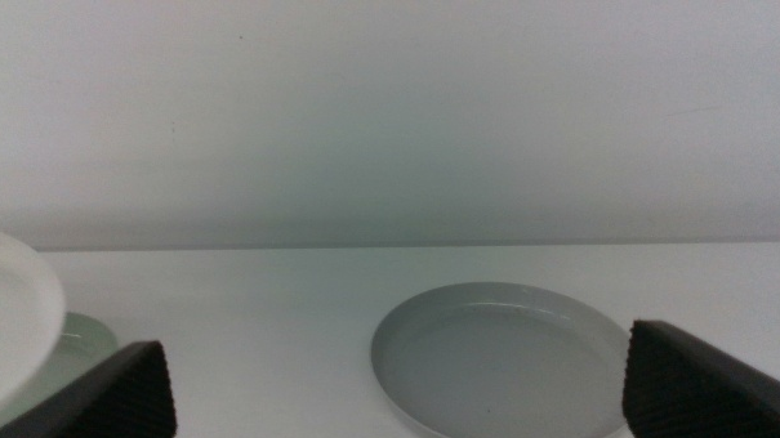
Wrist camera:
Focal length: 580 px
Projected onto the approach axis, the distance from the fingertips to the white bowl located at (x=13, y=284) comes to 26.1 cm.
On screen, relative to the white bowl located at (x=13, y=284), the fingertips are lower.
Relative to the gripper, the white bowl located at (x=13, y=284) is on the left.
